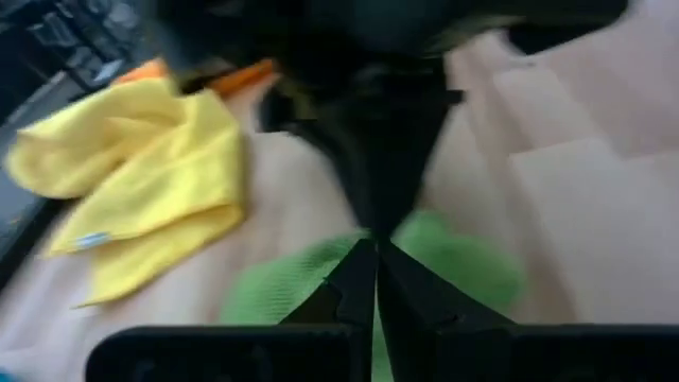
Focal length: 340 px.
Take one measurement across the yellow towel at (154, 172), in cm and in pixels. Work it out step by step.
Actual size ≈ 14.3 cm
Edges: (72, 213), (239, 131)
Size in the image = √((239 − 72)² + (213 − 131)²) = 186 px
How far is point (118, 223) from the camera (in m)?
0.254
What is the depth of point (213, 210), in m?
0.233
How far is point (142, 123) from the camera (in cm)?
32.4
